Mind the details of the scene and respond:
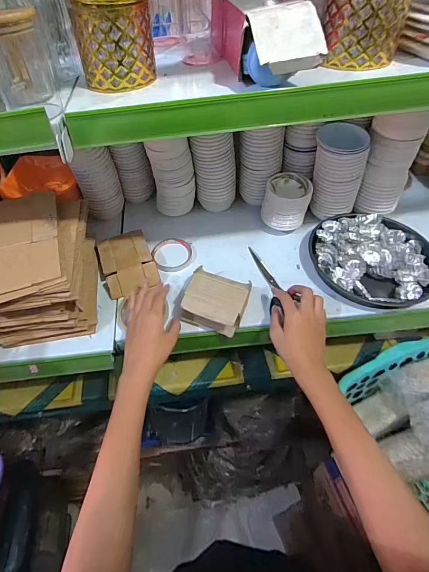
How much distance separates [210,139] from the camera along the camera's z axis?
60.4cm

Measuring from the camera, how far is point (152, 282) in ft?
2.046

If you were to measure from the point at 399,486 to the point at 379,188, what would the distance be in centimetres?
49.3

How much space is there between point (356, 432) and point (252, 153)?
502 millimetres

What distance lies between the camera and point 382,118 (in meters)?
0.578

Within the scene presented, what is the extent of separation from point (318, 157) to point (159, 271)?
390mm

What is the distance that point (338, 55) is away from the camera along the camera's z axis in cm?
39.4

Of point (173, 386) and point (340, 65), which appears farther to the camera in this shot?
point (173, 386)

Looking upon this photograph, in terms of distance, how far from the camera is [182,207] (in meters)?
0.739

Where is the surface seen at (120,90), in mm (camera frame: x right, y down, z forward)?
(-123, -255, 371)

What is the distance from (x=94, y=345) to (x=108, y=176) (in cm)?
34.7

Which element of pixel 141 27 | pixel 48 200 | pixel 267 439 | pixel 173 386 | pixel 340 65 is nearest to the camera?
pixel 141 27

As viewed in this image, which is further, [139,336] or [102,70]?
[139,336]

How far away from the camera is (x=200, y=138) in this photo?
60.4 centimetres

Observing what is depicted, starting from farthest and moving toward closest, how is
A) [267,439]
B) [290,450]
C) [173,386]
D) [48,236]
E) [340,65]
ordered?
[290,450] > [267,439] > [173,386] > [48,236] > [340,65]

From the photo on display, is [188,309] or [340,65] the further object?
[188,309]

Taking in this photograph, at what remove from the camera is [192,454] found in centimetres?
120.2

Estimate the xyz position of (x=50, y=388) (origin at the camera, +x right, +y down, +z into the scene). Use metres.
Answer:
(-0.330, 0.196, 0.662)

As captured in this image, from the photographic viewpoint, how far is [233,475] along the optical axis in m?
1.155

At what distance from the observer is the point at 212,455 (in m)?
1.168

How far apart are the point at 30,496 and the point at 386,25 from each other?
3.619 feet

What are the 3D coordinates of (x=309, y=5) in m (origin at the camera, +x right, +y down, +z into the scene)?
(0.107, -0.312, 0.322)

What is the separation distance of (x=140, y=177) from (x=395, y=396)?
2.141 feet
